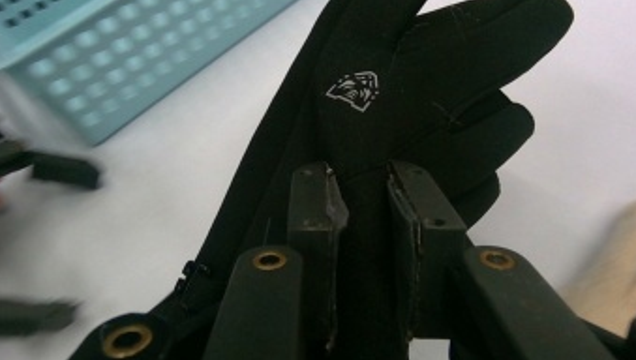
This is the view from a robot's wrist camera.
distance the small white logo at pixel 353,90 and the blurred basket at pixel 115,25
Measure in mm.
roughly 218 mm
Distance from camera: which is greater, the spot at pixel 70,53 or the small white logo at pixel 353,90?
the spot at pixel 70,53
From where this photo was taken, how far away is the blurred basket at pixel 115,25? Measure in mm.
roughly 250 mm
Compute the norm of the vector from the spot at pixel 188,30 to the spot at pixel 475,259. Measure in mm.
roughly 276 mm
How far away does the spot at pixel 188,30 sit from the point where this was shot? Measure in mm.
roughly 288 mm
